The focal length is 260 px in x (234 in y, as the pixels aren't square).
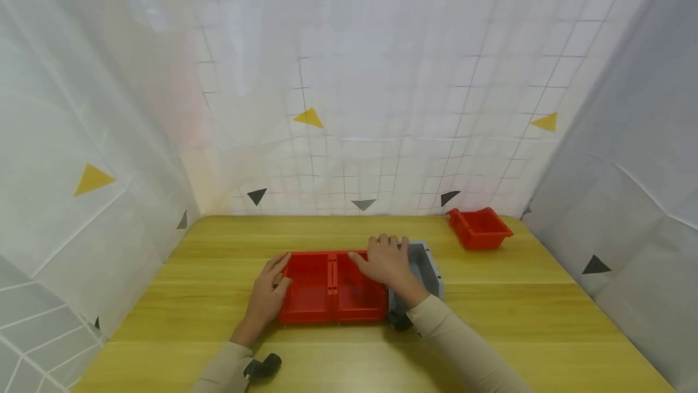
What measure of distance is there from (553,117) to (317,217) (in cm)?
68.6

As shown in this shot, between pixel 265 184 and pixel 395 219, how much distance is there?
418 mm

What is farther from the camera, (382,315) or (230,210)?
(230,210)

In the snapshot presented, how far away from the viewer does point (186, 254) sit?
69.6 cm

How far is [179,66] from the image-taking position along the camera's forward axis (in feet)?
1.622

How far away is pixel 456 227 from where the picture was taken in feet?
2.426

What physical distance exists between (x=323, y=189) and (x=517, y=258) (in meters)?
0.560

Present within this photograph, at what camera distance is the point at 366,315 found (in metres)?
0.504

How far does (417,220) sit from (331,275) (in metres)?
0.393

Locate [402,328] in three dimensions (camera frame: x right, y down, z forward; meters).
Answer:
(0.108, 0.255, 0.458)

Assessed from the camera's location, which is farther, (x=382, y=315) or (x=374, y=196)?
(x=374, y=196)

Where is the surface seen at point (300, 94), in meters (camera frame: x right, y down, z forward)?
(-0.095, -0.262, 0.592)

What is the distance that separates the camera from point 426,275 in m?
0.593

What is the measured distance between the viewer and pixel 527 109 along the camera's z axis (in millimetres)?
611

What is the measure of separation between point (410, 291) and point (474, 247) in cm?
33.2

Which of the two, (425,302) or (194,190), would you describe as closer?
(425,302)

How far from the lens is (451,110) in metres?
0.610

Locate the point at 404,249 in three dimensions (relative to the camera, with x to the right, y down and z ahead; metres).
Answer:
(0.135, 0.121, 0.557)

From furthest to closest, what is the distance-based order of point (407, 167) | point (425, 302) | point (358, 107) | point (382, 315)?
point (407, 167)
point (358, 107)
point (382, 315)
point (425, 302)

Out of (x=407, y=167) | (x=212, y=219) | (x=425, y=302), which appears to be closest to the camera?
(x=425, y=302)

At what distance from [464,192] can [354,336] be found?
21.28 inches

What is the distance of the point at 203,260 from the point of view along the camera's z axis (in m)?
0.676

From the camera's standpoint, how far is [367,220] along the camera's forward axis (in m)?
0.824
